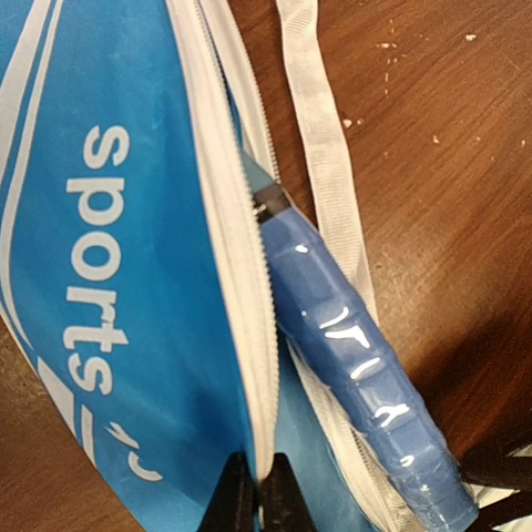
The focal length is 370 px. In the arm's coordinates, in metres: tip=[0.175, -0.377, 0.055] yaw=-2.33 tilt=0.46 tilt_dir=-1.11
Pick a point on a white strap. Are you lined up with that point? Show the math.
White strap: pixel (328, 163)
Where the gripper would land: (237, 414)
Error right in the image ~ 0.035 m
Error up in the image ~ 0.098 m
Image right, in the arm's axes = (cos(yaw), sin(yaw)) = (cos(-2.33), sin(-2.33)) = (-0.688, -0.725)
Image up, in the arm's axes = (-sin(yaw), cos(yaw)) = (0.725, -0.688)
Move = error right * image right + error up * image up = 0.035 * (-0.688, -0.725) + 0.098 * (0.725, -0.688) = (0.047, -0.093) m
Goal = tip + move = (0.175, -0.377) + (0.047, -0.093) = (0.222, -0.470) m
Distance to move = sqrt(0.047**2 + (-0.093)**2) = 0.104 m
Lined up (within 0.02 m)? 0.104 >= 0.02, so no
